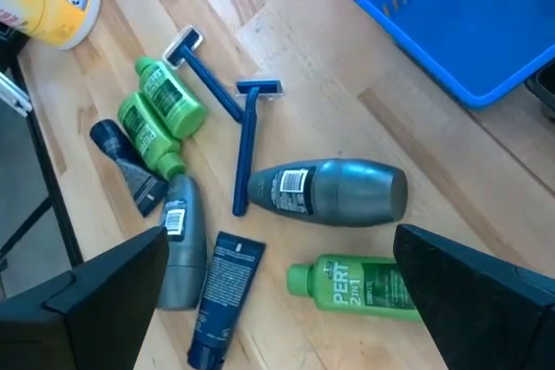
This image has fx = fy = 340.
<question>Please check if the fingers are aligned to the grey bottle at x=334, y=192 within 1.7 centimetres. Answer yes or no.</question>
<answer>No.</answer>
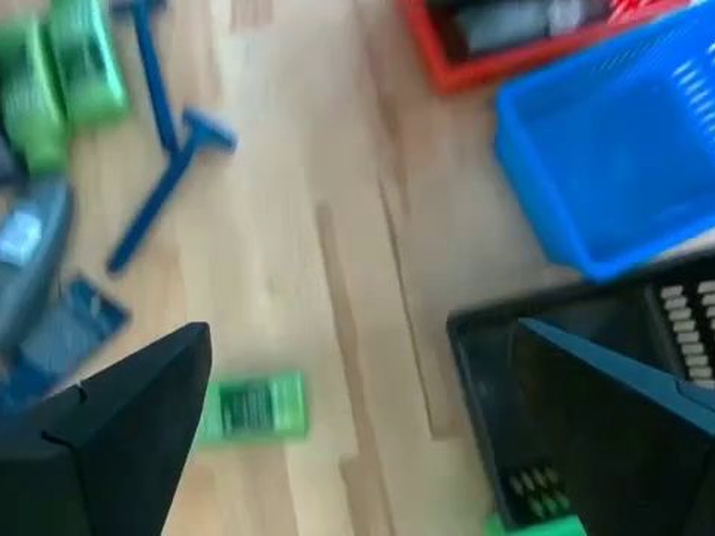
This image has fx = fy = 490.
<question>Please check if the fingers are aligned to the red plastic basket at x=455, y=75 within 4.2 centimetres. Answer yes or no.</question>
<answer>No.</answer>
